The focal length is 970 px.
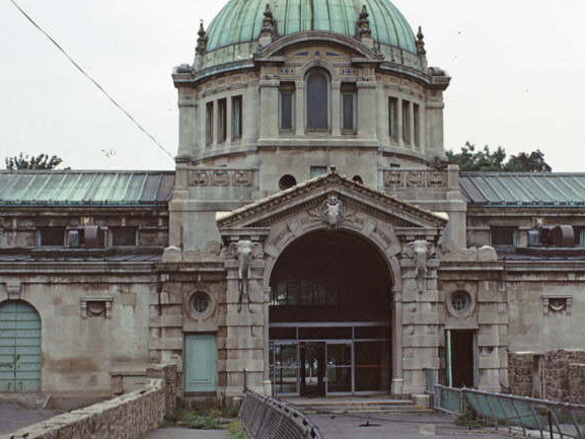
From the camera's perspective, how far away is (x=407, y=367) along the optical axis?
3791 centimetres

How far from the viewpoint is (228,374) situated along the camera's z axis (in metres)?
37.1

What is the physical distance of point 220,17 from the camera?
53735 millimetres

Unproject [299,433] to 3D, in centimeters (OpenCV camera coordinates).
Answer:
(10, 280, 1257)

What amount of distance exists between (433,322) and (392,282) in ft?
7.77

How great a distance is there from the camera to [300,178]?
1814 inches

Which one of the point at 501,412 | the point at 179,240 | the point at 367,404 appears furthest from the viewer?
the point at 179,240

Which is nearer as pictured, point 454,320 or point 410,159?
point 454,320

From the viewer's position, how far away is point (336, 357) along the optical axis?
4184 centimetres

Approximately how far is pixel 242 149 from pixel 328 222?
1119 centimetres

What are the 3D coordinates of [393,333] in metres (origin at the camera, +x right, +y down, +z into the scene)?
(4.12, 4.60, 38.93)

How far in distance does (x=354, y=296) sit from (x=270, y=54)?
12.4 meters

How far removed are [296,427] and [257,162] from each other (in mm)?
34068

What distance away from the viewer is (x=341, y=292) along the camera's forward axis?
146 ft

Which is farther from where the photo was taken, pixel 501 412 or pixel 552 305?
pixel 552 305

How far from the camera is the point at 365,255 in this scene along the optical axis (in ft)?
142

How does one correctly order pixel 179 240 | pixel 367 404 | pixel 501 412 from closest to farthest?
pixel 501 412, pixel 367 404, pixel 179 240

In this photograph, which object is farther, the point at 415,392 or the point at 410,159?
the point at 410,159

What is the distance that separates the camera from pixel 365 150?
4687 cm

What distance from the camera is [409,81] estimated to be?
50042mm

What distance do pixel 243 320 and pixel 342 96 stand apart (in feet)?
49.0

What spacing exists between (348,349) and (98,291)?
35.9 ft

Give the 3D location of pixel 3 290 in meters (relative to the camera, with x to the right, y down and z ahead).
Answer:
(-11.47, 2.83, 38.98)
